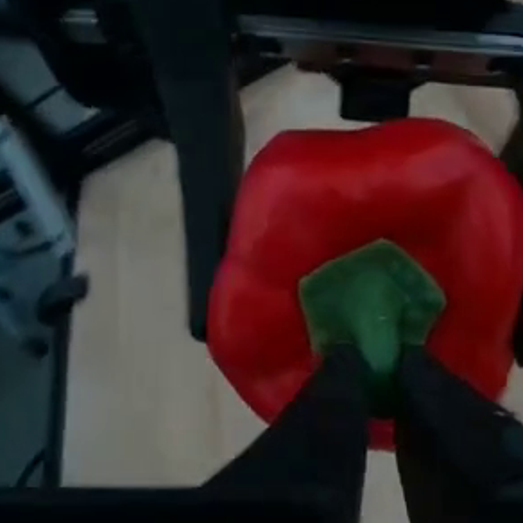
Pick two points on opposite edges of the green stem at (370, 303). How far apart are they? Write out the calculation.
Physical size ~ 2.6 cm
Edge pixels: (318, 353), (414, 262)
Size in pixels = sqrt((414 - 318)**2 + (353 - 262)**2) = 132 px
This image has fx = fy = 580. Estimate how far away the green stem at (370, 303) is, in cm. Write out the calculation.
Distance = focal length * physical size / size in pixels = 580 * 2.6 / 132 = 11.4 cm
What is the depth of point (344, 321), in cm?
11.3
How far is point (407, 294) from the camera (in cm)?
11.5
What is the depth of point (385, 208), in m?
0.12
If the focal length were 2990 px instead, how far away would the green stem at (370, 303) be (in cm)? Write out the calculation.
Distance = focal length * physical size / size in pixels = 2990 * 2.6 / 132 = 58.9 cm
